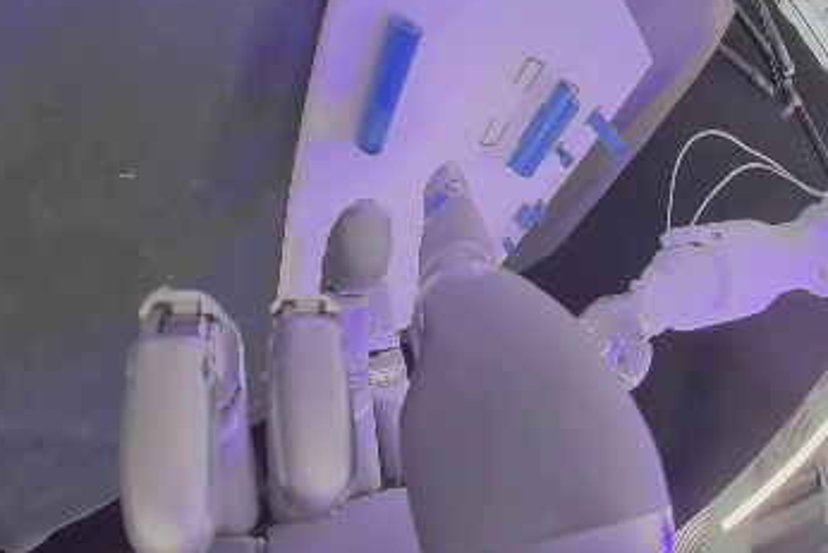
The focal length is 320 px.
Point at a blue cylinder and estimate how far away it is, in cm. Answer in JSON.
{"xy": [398, 44], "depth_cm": 10.8}
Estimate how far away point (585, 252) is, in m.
0.850
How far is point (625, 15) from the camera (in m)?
0.200
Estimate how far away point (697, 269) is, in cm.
33.3
